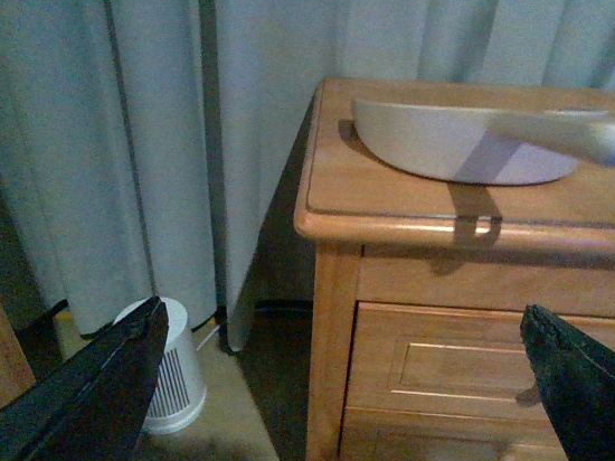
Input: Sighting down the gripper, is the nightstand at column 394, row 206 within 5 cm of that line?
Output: No.
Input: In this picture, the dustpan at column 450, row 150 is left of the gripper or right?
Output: Hmm, right.
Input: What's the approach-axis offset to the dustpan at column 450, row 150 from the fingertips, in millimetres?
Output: I'd say 243 mm.
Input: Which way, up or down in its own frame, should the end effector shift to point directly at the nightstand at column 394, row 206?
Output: Go down.
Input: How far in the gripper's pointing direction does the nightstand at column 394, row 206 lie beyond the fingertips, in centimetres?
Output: Roughly 21.5 cm ahead of the tips.
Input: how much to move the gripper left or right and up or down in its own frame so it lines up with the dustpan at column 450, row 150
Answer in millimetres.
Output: Shift 103 mm to the right and 52 mm down.
